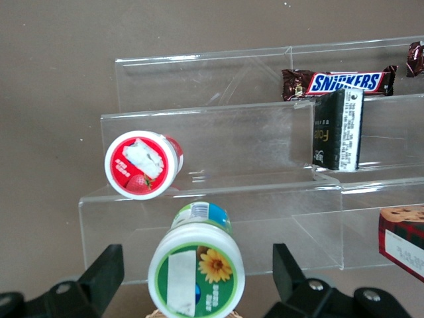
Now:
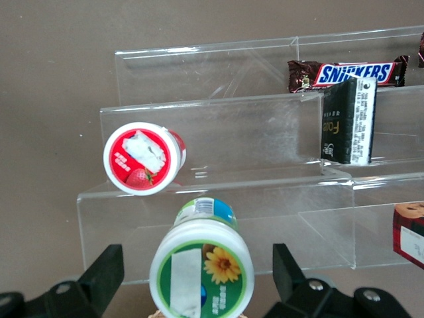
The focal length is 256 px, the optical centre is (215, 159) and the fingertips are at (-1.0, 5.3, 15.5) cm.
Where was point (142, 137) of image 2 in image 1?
[142, 145]
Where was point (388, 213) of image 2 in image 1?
[375, 217]
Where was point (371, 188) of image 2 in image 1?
[359, 193]
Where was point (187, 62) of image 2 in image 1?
[185, 70]
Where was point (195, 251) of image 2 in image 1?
[190, 253]
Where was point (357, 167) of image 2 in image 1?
[345, 173]
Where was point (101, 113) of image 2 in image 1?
[102, 120]
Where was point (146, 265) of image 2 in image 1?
[144, 266]
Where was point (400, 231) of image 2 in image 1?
[385, 234]
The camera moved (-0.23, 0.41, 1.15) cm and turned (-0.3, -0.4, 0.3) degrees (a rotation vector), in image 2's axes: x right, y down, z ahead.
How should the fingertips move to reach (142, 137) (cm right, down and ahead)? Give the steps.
Same point in image 1: (142, 145)
Lens distortion: small
Corrected for the turn = (142, 145) rotated by (0.3, 0.4, -0.3) degrees = (144, 144)
Parallax in y = 144 − 137 = 7 px, too small to triangulate
Estimated depth ≈ 18.4 cm
Right of the camera = (x − centre x) × depth ÷ focal length = (142 − 215) × 18.4 ÷ 256 = -5.2 cm
Down from the camera = (y − centre y) × depth ÷ focal length = (137 − 159) × 18.4 ÷ 256 = -1.6 cm
Offset = (right, down, depth) − fingertips = (-5.2, -1.6, 18.4) − (-1.0, 5.3, 15.5) = (-4.2, -6.9, 2.9) cm
Between the fingers? no
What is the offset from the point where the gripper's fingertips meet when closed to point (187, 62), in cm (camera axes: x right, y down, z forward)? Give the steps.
Same point in image 1: (185, 70)
Lens distortion: small
Corrected for the turn = (185, 70) rotated by (0.3, 0.4, -0.3) degrees = (186, 69)
Parallax in y = 69 − 62 = 7 px, too small to triangulate
Estimated depth ≈ 34.7 cm
Right of the camera = (x − centre x) × depth ÷ focal length = (187 − 215) × 34.7 ÷ 256 = -3.8 cm
Down from the camera = (y − centre y) × depth ÷ focal length = (62 − 159) × 34.7 ÷ 256 = -13.1 cm
Offset = (right, down, depth) − fingertips = (-3.8, -13.1, 34.7) − (-1.0, 5.3, 15.5) = (-2.8, -18.4, 19.2) cm
Between the fingers? no
